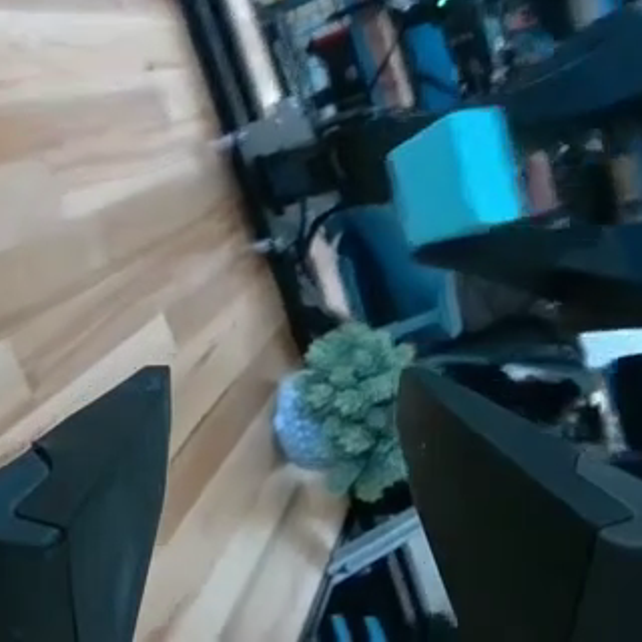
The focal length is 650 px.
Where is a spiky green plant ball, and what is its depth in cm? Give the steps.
Position in the image: (356, 360)
Edge pixels: (349, 489), (358, 323)
Span in the image = sqrt((358 - 349)^2 + (489 - 323)^2) = 166 px
True span ≈ 14.1 cm
Depth = focal length * true span / span in the image = 650 * 14.1 / 166 = 55.2 cm
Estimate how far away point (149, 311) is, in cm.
47.1
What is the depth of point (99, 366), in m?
0.413
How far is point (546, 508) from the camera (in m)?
0.067
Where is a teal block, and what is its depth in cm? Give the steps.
Position in the image: (454, 167)
Edge pixels: (438, 121), (470, 233)
Span in the image = sqrt((470 - 438)^2 + (233 - 121)^2) = 116 px
True span ≈ 3.4 cm
Depth = focal length * true span / span in the image = 650 * 3.4 / 116 = 19.1 cm
